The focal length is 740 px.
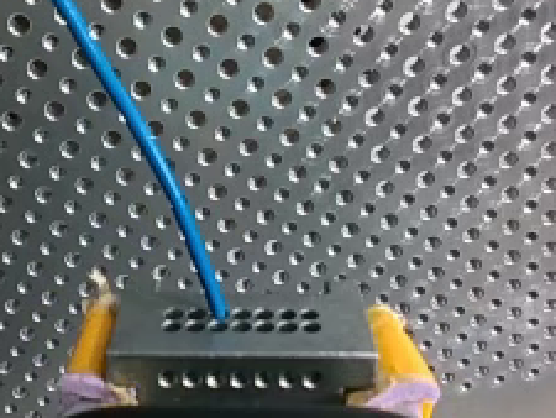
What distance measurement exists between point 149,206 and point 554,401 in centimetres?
28.2

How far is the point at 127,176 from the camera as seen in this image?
1.156ft

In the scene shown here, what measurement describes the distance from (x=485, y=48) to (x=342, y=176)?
3.38 inches

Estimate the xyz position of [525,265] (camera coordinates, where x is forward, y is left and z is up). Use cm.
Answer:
(40.6, -13.1, -3.0)

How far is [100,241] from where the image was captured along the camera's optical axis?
0.367 meters

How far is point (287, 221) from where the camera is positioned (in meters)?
0.373

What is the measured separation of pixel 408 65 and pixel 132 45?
122 millimetres

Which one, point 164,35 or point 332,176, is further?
point 332,176

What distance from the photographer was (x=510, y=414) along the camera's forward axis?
469 mm

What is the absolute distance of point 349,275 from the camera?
1.300 ft

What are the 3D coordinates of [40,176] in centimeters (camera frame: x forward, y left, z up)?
(34.4, 11.1, 1.5)

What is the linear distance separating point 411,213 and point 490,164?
0.145 feet

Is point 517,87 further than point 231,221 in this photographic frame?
No

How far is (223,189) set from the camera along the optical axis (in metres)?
0.360

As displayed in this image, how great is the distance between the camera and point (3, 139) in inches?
13.08

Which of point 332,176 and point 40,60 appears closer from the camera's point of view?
point 40,60

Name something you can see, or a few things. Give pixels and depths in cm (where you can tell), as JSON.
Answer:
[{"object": "thin blue cable", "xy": [132, 122]}, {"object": "perforated metal table", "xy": [510, 85], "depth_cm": 34.7}, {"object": "grey rectangular metal connector", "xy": [240, 362]}]

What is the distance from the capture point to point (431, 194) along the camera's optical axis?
0.374 m
